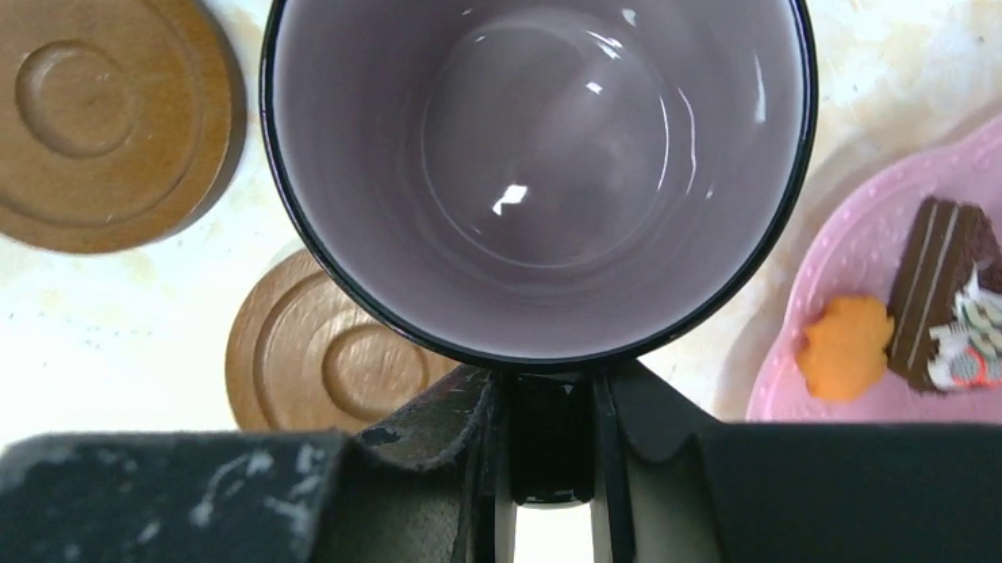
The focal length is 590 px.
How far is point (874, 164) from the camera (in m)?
0.234
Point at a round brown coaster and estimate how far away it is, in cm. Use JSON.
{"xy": [116, 115], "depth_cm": 20.7}
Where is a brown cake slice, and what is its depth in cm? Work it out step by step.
Location: (953, 305)
Edge pixels: (966, 205), (966, 387)
Span in the image = 387 - 205 = 182 px
Real span ≈ 6.4 cm
Distance = focal length * real span / span in the image = 590 * 6.4 / 182 = 20.7 cm
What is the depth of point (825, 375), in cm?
22.2
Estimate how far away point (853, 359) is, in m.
0.225
